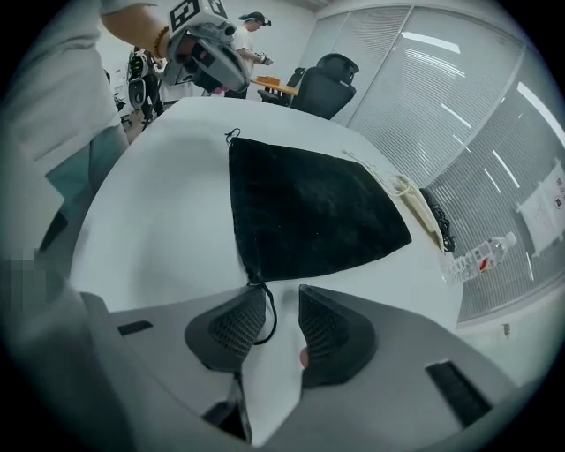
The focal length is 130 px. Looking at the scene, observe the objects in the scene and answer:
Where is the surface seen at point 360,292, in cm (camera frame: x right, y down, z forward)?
(9.4, 8.5, 13.8)

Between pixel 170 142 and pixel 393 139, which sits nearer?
pixel 170 142

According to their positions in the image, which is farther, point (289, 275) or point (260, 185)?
point (260, 185)

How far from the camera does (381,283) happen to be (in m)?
0.153

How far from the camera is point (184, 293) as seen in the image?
9.2 cm

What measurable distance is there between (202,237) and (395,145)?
1453mm

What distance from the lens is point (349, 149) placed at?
0.400 m

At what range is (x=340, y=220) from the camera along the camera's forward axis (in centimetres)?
18.1

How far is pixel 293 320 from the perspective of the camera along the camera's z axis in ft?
0.349

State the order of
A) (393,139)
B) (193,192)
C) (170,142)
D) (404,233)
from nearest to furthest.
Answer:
(193,192) → (170,142) → (404,233) → (393,139)

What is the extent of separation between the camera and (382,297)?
5.58 inches

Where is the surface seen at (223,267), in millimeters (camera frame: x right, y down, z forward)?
(-56, 42, 115)

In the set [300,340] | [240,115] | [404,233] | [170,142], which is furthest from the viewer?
[240,115]

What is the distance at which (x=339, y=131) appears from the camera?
1.724 ft

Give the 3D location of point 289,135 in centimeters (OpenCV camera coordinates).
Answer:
(1.5, -22.9, 30.9)

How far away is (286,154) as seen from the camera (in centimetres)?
23.2

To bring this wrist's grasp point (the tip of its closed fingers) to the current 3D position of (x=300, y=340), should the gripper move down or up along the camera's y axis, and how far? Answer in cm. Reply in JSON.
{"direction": "down", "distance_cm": 5.3}

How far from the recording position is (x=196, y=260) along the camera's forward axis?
110 mm

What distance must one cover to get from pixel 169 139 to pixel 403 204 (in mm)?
608

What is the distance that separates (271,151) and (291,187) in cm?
9.4

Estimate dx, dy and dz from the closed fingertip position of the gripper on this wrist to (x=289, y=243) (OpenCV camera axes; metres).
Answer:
(0.013, -0.032, 0.033)

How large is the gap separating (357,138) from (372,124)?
0.838 metres

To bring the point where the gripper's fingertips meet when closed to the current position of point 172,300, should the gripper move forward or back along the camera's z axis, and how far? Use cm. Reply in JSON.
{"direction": "back", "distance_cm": 2.1}

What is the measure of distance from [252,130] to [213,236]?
10.96 inches

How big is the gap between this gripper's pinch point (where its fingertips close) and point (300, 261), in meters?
0.037

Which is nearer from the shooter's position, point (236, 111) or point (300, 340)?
point (300, 340)

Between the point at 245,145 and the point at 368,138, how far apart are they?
1459 millimetres
